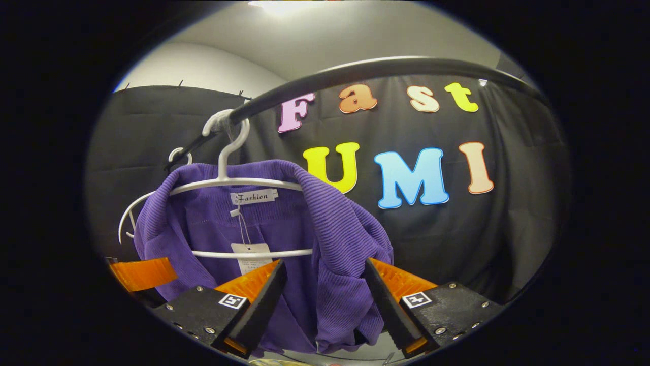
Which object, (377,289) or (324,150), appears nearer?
(377,289)

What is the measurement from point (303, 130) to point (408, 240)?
3.146ft

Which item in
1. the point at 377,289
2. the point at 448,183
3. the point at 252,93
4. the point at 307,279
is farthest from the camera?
the point at 252,93

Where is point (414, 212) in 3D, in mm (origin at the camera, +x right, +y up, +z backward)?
(443, -144, -716)

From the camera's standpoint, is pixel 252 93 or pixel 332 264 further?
pixel 252 93

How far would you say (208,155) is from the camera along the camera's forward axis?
89.5 centimetres

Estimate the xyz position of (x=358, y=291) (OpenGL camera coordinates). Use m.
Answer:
(0.040, -0.144, -0.156)

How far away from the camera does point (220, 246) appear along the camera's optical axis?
16.6cm

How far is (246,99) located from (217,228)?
1.571 metres

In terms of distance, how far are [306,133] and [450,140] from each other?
85.9 cm

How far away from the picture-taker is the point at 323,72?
9.4 centimetres

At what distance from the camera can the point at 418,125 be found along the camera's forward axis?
0.711 meters

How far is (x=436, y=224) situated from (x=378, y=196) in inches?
14.14

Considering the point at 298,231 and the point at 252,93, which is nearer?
the point at 298,231

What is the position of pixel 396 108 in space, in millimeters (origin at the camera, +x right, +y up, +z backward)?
(401, 508, -756)

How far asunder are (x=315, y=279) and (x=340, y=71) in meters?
0.254

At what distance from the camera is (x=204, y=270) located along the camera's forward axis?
13.8 centimetres

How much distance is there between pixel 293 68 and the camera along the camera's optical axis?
1936mm

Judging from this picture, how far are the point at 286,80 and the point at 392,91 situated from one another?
7.502 feet

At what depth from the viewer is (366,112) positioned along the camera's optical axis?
82.8 cm

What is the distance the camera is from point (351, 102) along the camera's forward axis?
0.861 m

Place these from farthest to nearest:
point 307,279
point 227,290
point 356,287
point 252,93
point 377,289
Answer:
point 252,93, point 307,279, point 356,287, point 377,289, point 227,290

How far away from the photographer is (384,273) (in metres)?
0.108
